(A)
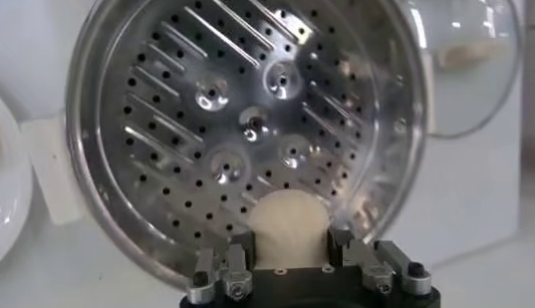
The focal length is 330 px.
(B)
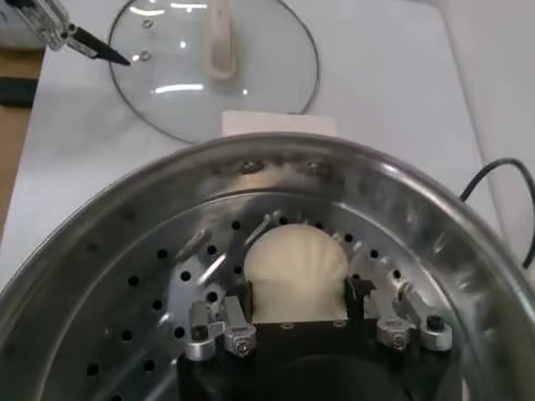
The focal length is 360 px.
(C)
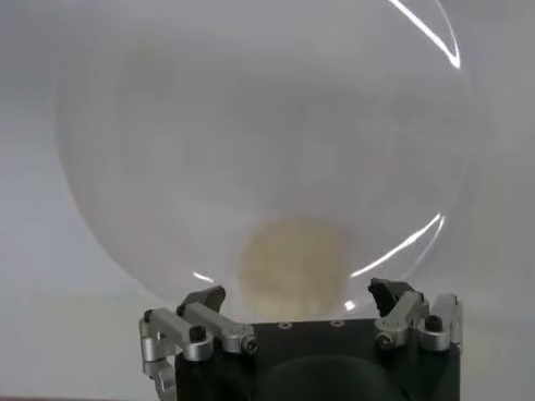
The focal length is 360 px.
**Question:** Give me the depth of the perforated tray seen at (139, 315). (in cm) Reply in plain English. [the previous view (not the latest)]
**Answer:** Approximately 23.1 cm.

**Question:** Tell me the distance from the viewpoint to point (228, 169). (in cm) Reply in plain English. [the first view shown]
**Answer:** 33.4 cm, roughly.

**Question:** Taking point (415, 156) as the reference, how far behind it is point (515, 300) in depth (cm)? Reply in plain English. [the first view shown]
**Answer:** By about 17.0 cm.

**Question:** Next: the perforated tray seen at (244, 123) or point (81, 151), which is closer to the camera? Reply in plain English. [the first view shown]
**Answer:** Point (81, 151) is closer.

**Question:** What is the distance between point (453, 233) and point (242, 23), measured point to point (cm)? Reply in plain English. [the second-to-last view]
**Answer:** About 42.8 cm.

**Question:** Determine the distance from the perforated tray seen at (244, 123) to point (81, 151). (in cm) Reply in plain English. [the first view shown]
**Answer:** About 14.7 cm.

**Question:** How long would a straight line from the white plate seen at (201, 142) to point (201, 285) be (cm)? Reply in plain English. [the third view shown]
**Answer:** Just about 11.2 cm.

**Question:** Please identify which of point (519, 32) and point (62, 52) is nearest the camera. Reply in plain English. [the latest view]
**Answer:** Pretty sure it's point (62, 52).

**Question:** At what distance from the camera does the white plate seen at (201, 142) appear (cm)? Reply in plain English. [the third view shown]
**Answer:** It's roughly 28.0 cm from the lens.

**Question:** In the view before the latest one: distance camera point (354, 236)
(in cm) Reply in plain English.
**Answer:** Its depth is about 26.4 cm.

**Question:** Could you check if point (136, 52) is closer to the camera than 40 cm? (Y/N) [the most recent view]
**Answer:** Y

